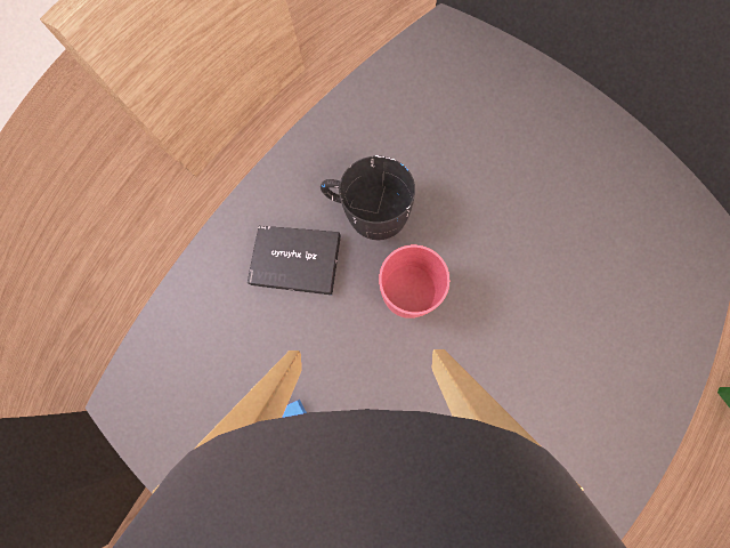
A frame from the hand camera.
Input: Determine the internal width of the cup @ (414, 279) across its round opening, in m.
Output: 0.066 m
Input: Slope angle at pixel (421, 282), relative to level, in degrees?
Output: 0 degrees
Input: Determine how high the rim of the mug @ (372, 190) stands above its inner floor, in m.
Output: 0.065 m
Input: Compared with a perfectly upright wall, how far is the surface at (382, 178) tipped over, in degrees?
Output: 6 degrees
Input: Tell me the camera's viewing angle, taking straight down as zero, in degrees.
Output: 13 degrees
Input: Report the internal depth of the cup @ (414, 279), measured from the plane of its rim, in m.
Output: 0.065 m
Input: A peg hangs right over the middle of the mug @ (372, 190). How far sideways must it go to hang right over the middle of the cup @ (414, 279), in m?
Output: 0.109 m
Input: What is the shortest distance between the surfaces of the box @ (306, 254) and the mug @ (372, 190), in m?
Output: 0.017 m
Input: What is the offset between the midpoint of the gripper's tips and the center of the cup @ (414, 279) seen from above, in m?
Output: 0.085 m
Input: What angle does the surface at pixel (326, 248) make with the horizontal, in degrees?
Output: 0 degrees
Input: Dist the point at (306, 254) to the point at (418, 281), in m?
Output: 0.138 m
